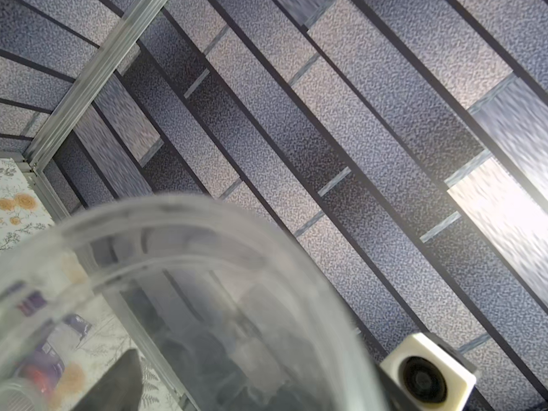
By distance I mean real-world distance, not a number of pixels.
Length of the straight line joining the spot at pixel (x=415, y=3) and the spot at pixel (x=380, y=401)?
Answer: My estimate is 584 millimetres.
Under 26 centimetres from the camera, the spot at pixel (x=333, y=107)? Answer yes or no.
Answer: no
